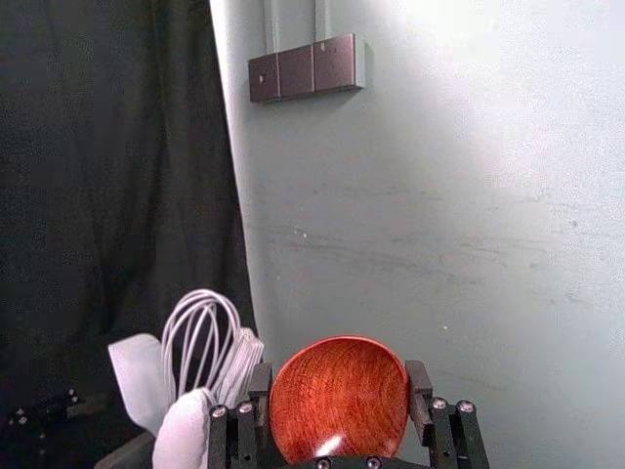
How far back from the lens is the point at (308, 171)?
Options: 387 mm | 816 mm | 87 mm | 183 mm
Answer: 816 mm
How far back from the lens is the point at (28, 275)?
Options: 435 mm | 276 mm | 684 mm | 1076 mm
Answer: 684 mm
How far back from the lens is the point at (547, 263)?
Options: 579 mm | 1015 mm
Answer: 579 mm
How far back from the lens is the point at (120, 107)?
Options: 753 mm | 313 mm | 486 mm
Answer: 753 mm
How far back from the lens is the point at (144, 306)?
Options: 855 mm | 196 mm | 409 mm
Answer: 855 mm
